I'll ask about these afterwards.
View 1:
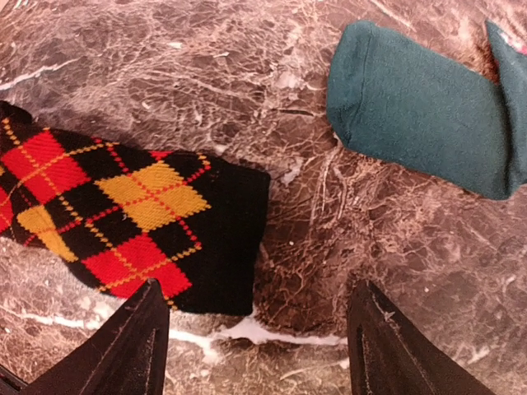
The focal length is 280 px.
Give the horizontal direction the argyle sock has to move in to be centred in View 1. right
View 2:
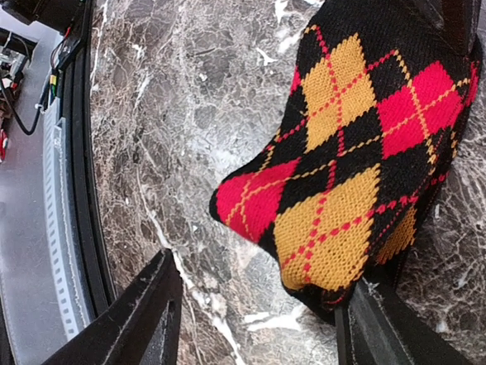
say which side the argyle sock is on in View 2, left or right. right
